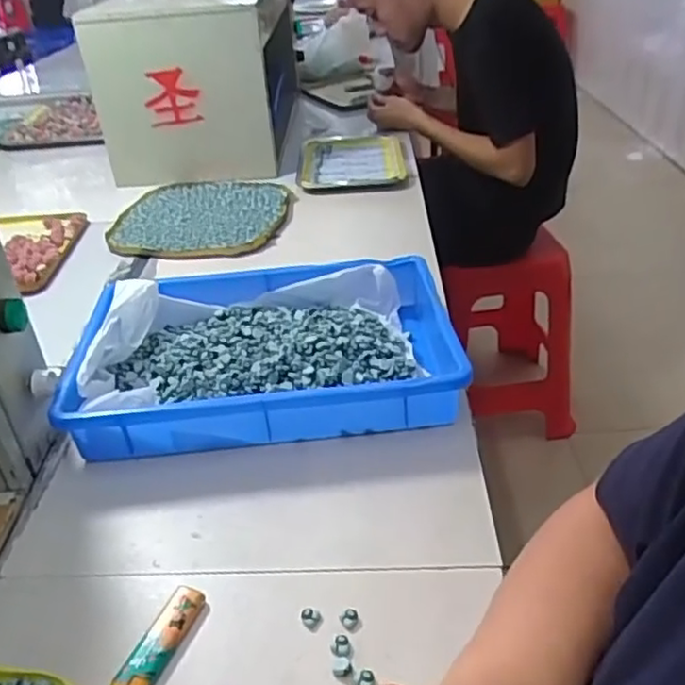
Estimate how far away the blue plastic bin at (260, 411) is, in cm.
66.5
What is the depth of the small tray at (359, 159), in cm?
119.5
